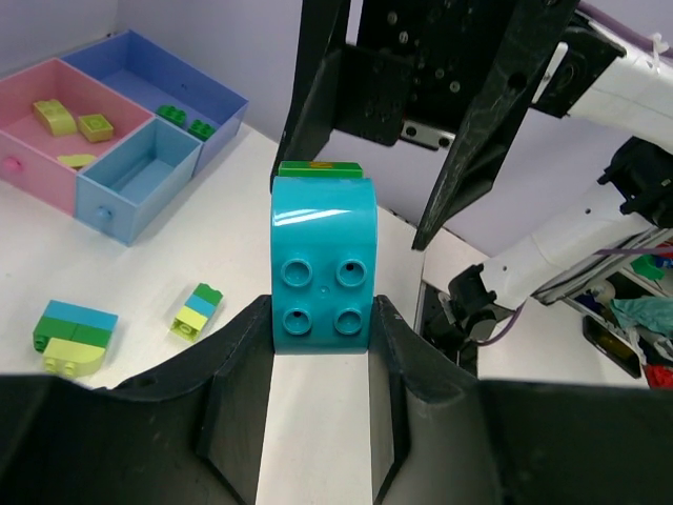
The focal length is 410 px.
### In a mirrored copy of this image, which would be further left, the green lego near (290,168) or the green brick near (49,326)? Return JSON.
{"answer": "the green lego"}

### If this image were mirrored top-to-bottom, would the green brick near (49,326) then be to the left or right of the green lego near (290,168)? Return JSON.
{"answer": "left"}

### Suppose a cable pulls the green brick near (49,326) and the cyan lego near (323,218) toward the lens at the same speed. Does the cyan lego near (323,218) arrive first? Return JSON.
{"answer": "yes"}

